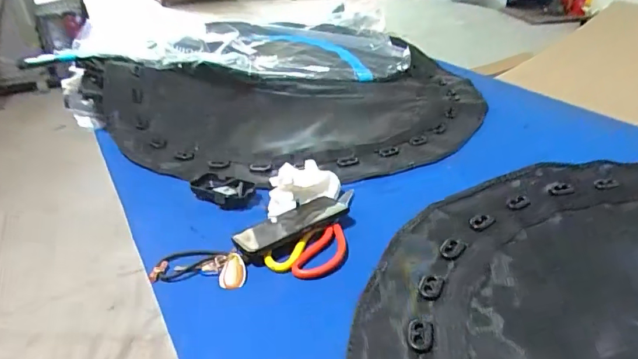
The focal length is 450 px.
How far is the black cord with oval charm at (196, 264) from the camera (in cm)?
59.8
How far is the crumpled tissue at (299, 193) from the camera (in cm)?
72.2
